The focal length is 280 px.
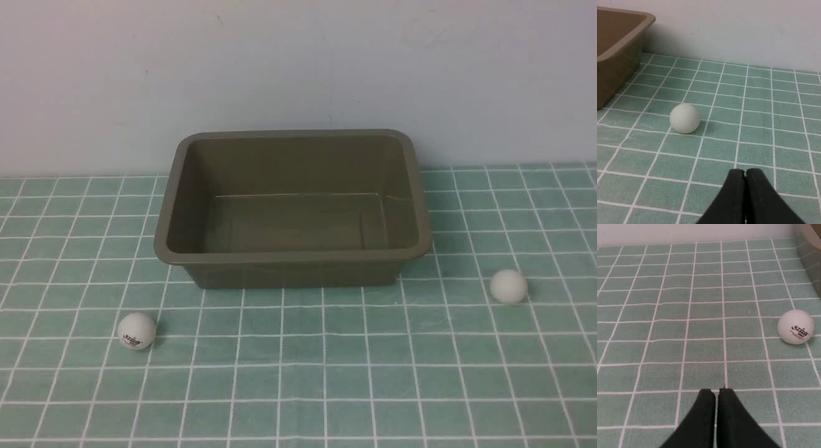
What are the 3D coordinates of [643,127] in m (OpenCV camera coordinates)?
(-0.089, 0.021, 0.391)

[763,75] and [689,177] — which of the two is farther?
[763,75]

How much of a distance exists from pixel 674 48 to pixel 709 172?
1.112 ft

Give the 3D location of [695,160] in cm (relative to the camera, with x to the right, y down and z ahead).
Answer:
(-1.6, 6.0, 34.6)

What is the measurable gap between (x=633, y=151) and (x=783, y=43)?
36.9cm

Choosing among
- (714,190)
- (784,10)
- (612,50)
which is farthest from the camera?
(784,10)

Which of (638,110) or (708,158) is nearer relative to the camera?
(708,158)

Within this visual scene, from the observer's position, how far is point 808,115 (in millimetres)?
446

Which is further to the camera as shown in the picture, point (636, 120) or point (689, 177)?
point (636, 120)

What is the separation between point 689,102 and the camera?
451 mm

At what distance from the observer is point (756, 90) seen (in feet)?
1.64

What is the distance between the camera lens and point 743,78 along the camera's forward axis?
533 millimetres

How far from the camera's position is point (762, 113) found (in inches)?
17.36

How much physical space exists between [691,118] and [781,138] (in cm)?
13.1

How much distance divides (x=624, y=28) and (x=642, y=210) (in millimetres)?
362

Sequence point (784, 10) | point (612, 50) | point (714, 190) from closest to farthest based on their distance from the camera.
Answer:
point (714, 190) → point (612, 50) → point (784, 10)

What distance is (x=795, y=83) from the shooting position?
0.53m

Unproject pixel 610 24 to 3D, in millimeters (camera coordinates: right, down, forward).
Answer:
(-178, -159, 533)

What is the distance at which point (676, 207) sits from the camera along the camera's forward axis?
0.951 feet

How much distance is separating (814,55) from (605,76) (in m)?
0.40

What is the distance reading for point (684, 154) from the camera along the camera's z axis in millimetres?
354

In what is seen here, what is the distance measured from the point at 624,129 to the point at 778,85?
0.944 ft

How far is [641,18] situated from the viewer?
0.52m
